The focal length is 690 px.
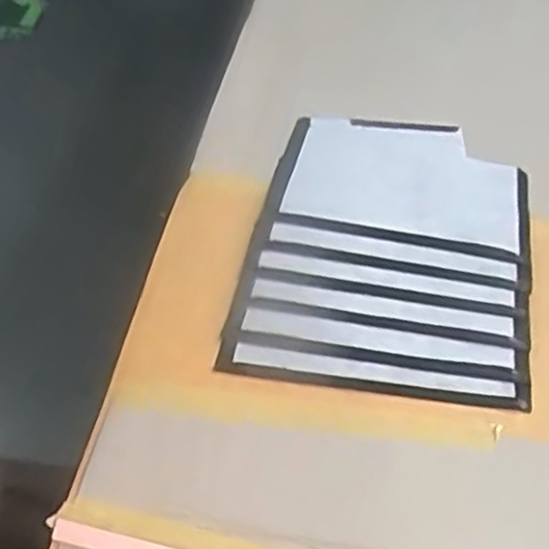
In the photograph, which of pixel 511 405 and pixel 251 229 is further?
pixel 251 229

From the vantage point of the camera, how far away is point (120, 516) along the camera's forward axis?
310mm

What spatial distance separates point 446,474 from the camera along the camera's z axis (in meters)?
0.329

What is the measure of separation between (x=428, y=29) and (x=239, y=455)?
1037 millimetres

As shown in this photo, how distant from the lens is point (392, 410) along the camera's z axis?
0.357 m

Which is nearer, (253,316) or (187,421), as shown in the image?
(187,421)

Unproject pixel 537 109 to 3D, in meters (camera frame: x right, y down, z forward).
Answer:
(0.470, -0.285, 1.244)

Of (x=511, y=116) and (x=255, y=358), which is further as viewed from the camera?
(x=511, y=116)

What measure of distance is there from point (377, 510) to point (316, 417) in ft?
0.201

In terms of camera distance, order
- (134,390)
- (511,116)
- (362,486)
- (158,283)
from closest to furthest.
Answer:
(362,486)
(134,390)
(158,283)
(511,116)

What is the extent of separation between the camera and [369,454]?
0.338 m

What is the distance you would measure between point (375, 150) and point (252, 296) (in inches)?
7.06

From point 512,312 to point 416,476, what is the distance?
0.128 m

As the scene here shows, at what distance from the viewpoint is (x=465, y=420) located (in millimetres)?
352

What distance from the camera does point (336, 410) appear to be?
359 mm

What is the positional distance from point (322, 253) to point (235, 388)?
10.8 centimetres

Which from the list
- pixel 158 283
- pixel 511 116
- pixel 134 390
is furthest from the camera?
pixel 511 116

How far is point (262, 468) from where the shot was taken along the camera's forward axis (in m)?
0.333

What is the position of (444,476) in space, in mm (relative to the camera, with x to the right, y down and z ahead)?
(85, 102, 328)

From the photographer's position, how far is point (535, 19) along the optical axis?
114.4 centimetres

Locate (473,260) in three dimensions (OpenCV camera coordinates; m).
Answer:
(0.125, -0.007, 0.426)

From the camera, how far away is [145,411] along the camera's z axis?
35.6 centimetres

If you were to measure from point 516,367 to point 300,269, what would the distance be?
0.139 metres
